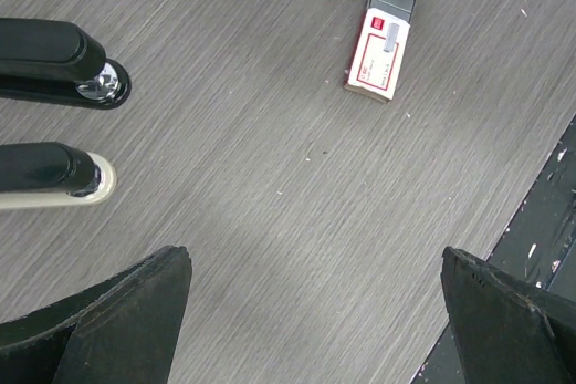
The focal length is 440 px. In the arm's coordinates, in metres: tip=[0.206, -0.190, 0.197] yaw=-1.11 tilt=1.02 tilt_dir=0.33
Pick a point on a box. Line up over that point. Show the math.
Box: pixel (373, 78)
Spot straight below the gripper: (266, 257)
Offset right in the image: about 0.082 m
Offset up in the image: about 0.141 m
Image right, in the arm's axes = (cos(yaw), sin(yaw)) = (cos(-1.11), sin(-1.11)) = (0.445, -0.896)
Image up, in the arm's axes = (-sin(yaw), cos(yaw)) = (0.896, 0.445)
Move = offset right * image right + offset up * image up = 0.082 * (0.445, -0.896) + 0.141 * (0.896, 0.445) = (0.163, -0.011) m
Goal = tip + move = (0.206, -0.190) + (0.163, -0.011) = (0.369, -0.201) m
Distance to move = sqrt(0.163^2 + (-0.011)^2) = 0.163 m
Already lined up (within 0.02 m)? 0.163 >= 0.02, so no
